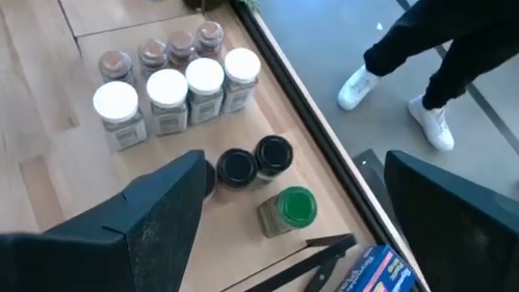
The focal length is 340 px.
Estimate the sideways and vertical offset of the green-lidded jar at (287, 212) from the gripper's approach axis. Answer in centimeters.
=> right: 1.2cm and down: 17.4cm
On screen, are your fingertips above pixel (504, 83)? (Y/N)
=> N
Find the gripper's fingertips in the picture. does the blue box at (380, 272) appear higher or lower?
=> lower
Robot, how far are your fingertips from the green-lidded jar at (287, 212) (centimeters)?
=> 26.4cm
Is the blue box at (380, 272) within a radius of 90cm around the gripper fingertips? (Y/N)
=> Y
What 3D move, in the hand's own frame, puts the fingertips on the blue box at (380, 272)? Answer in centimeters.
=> right: 14.2cm, down: 30.8cm and forward: 24.4cm
